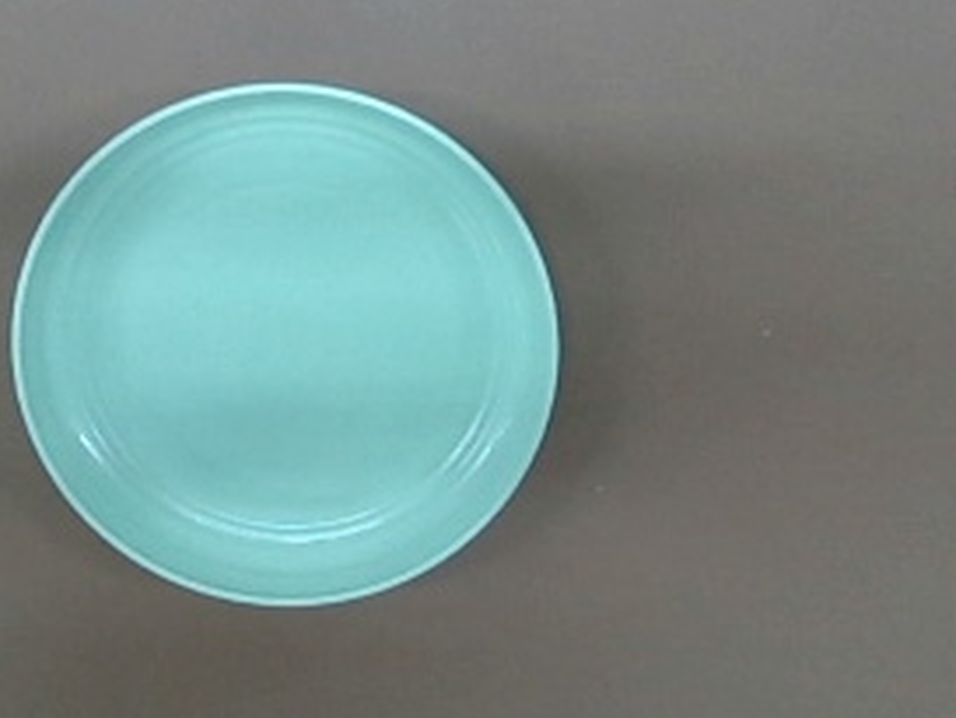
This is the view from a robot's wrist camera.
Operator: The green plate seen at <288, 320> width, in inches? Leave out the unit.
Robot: 7.6
